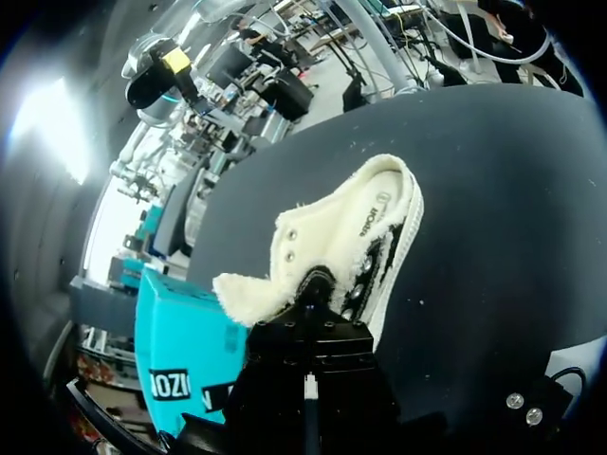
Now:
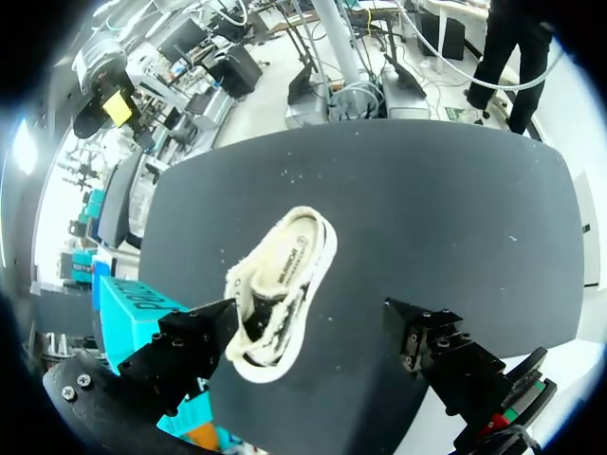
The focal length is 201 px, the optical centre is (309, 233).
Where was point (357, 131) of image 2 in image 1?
[421, 99]
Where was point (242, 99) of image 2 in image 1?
[297, 121]
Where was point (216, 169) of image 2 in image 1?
[277, 158]
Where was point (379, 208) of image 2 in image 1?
[463, 161]
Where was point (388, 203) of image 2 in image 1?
[471, 155]
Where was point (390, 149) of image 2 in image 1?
[457, 109]
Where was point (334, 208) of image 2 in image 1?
[414, 167]
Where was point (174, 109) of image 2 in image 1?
[231, 133]
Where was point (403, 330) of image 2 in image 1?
on the gripper
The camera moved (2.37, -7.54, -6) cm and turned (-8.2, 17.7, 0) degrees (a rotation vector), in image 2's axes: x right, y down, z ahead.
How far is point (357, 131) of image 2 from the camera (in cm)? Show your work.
Same point in image 1: (421, 99)
Lens distortion: too large to triangulate
Depth ≈ 30.3 cm
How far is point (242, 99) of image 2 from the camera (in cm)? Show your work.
Same point in image 1: (297, 121)
Lens distortion: too large to triangulate
Depth ≈ 177.5 cm
